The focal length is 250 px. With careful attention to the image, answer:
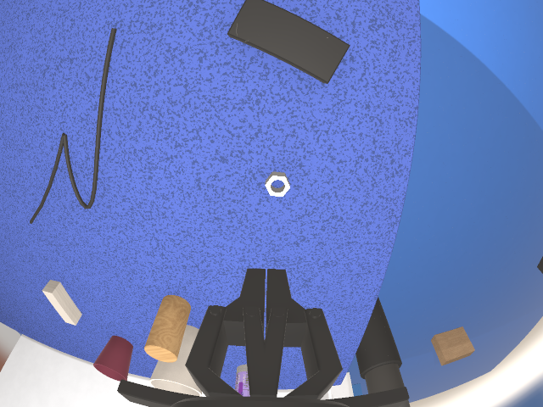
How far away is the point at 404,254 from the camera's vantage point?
1.316m

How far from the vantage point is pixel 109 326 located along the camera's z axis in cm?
36.9

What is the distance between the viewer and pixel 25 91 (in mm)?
172

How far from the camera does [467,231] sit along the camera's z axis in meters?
1.248

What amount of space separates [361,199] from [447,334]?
2546 mm

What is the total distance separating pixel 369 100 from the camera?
19.3 cm

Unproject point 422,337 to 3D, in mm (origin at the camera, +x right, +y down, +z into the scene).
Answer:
(1388, 1240, 1827)

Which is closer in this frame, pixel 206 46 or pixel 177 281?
pixel 206 46

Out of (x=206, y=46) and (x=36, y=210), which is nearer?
(x=206, y=46)

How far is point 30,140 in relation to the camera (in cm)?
20.1

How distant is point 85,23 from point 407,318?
2208 mm

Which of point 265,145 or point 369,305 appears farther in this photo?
point 369,305

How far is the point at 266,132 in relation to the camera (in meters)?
0.209

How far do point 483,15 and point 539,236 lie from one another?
1866 millimetres

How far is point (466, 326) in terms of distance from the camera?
6.011ft

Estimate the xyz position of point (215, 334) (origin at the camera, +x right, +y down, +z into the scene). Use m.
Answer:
(-0.021, 0.050, 0.087)

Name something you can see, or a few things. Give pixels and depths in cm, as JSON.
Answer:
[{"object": "cylinder", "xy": [168, 329], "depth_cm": 26.1}, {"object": "block", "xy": [288, 38], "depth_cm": 15.5}, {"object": "cup", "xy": [177, 369], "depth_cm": 26.8}, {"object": "nut", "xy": [279, 190], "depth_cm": 22.9}]

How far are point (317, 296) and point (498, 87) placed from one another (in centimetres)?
140.9
